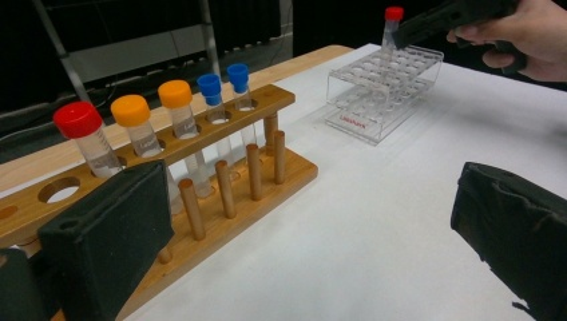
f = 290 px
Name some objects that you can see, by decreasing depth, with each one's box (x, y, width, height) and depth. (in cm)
1. clear plastic tube rack: [325, 47, 118, 99], 34.3 cm
2. wooden test tube rack: [0, 84, 318, 234], 27.3 cm
3. blue-capped test tube: [227, 63, 30, 84], 22.8 cm
4. blue-capped test tube: [197, 74, 42, 105], 21.1 cm
5. blue-capped test tube: [158, 80, 55, 118], 19.3 cm
6. blue-capped test tube: [111, 95, 72, 119], 17.6 cm

